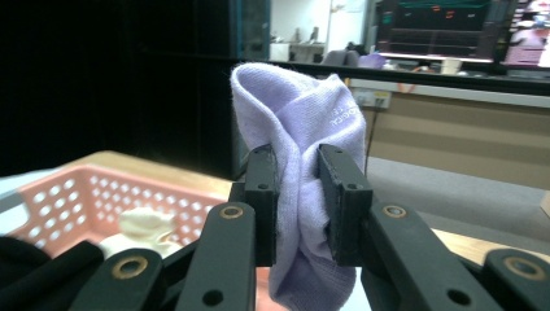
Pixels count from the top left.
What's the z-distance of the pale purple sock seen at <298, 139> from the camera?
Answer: 0.118 m
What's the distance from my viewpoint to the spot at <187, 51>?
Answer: 1.333 m
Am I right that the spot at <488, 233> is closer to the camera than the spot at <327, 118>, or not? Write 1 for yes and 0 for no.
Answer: 0
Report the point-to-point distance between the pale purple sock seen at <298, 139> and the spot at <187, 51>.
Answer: 1.377 m
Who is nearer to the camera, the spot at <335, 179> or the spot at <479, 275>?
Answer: the spot at <479, 275>
